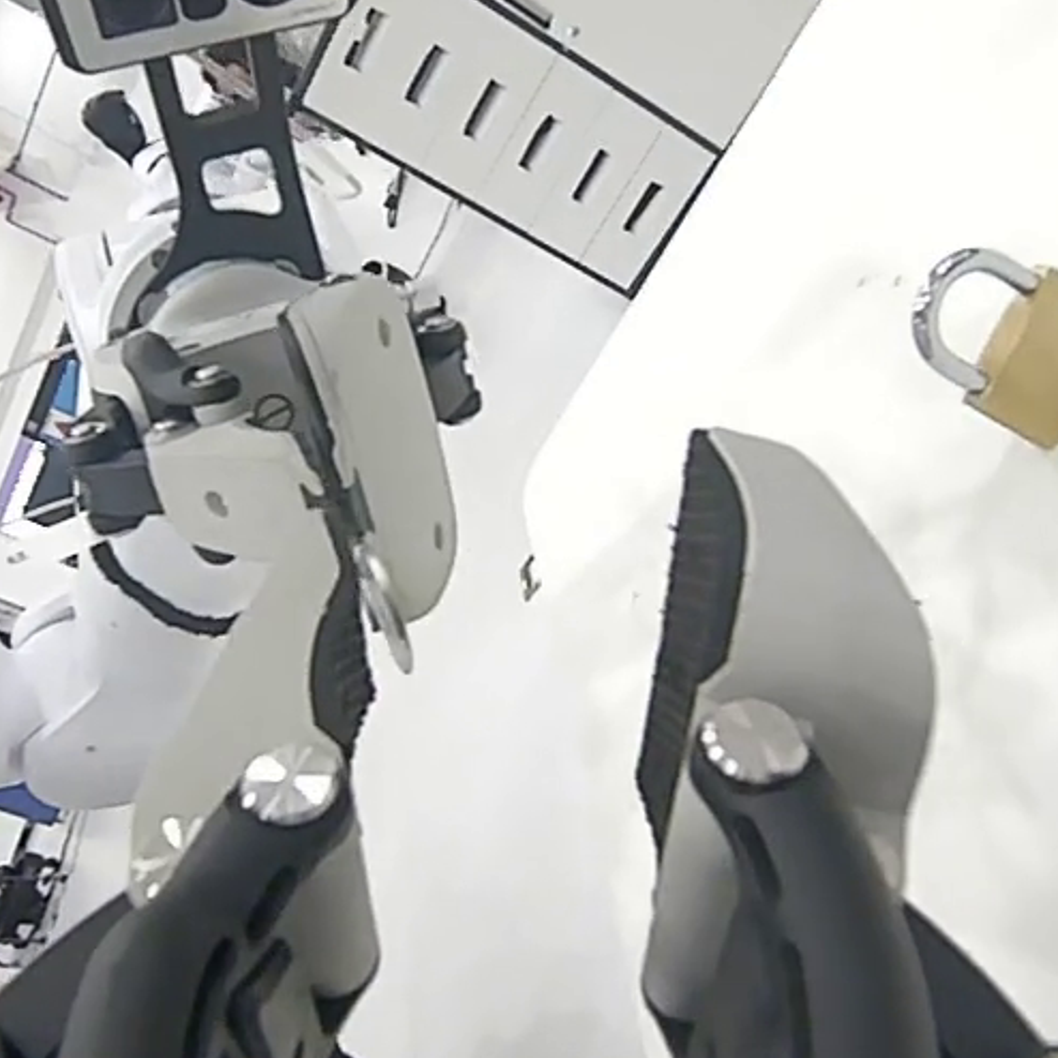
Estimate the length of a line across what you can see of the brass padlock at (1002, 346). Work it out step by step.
Physical size ≈ 4.2 cm
Edge pixels: (969, 404), (1046, 270)
Size in pixels = √((1046 − 969)² + (404 − 270)²) = 155 px
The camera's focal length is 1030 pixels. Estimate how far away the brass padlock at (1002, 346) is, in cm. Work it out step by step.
Depth = focal length × physical size / size in pixels = 1030 × 4.2 / 155 = 27.9 cm
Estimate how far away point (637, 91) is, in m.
2.02
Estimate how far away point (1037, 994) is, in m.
0.23
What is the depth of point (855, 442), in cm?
37.9
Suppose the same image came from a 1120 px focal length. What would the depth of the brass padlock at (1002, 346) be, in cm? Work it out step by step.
Depth = focal length × physical size / size in pixels = 1120 × 4.2 / 155 = 30.3 cm
